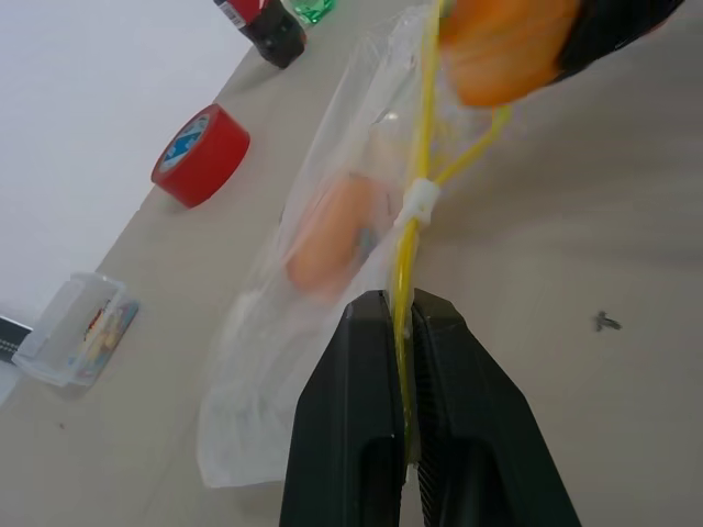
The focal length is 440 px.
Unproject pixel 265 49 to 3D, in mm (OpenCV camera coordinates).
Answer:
(-108, -271, 534)

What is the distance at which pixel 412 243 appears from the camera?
9.3cm

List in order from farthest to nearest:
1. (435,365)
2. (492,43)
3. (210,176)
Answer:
(210,176) → (492,43) → (435,365)

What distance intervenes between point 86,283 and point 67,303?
2.7 centimetres

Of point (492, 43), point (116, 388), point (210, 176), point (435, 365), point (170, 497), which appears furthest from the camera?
point (210, 176)

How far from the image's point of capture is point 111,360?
1.300ft

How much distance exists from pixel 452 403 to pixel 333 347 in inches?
0.87

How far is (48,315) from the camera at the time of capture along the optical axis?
445 millimetres

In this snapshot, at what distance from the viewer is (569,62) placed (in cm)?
13.5

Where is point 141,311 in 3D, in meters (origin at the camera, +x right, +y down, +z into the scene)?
(-0.202, 0.042, 0.414)

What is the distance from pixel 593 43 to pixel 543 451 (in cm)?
12.7

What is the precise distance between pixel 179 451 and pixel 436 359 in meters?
0.242

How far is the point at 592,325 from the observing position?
14.9cm

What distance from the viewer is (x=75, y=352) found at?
0.436m

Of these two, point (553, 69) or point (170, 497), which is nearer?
point (553, 69)

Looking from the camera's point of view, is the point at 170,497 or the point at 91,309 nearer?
the point at 170,497

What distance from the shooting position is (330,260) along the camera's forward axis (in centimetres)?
22.5

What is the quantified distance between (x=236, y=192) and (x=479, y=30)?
1.112 feet

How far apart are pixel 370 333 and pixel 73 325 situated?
1.594 ft

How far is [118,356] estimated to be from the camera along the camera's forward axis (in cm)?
39.3

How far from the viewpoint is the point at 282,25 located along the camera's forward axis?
0.514 m

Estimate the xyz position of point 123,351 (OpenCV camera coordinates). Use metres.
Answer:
(-0.207, 0.076, 0.390)

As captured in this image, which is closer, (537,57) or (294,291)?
(537,57)
